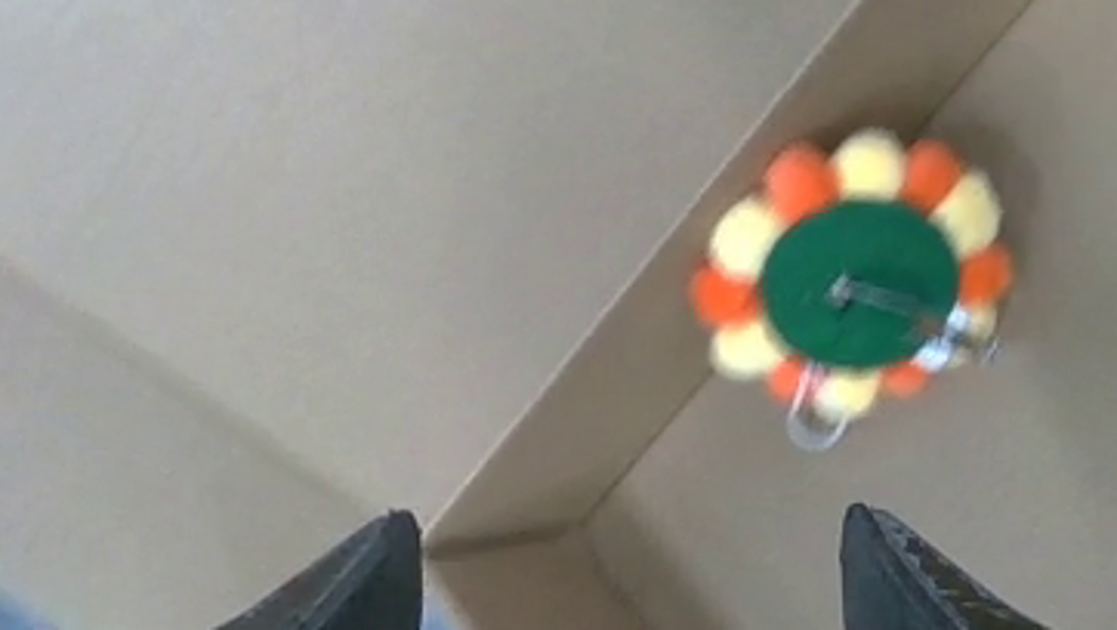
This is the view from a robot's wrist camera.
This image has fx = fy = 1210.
The plush toy is roughly 7 centimetres across.
The plush toy appears at a camera distance of 25 centimetres.
